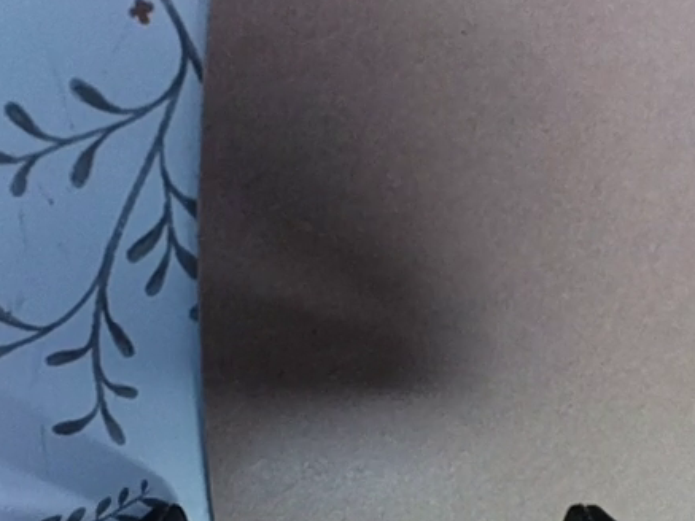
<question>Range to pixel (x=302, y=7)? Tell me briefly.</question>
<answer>It's about 3.4 in away.</answer>
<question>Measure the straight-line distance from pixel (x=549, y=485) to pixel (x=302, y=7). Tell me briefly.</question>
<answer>Looks like 5.4 in.</answer>
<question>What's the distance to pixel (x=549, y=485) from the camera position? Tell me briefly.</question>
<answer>Depth: 5.5 in.</answer>
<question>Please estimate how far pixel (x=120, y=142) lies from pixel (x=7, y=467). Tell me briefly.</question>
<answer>Estimated: 2.4 in.</answer>
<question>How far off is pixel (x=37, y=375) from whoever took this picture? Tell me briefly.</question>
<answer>Pixel (x=37, y=375) sits about 3.2 in away.</answer>
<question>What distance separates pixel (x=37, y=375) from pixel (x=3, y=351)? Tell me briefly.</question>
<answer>It's about 0.3 in.</answer>
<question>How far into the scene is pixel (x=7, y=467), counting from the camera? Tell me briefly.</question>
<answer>The camera is 3.2 in from pixel (x=7, y=467).</answer>
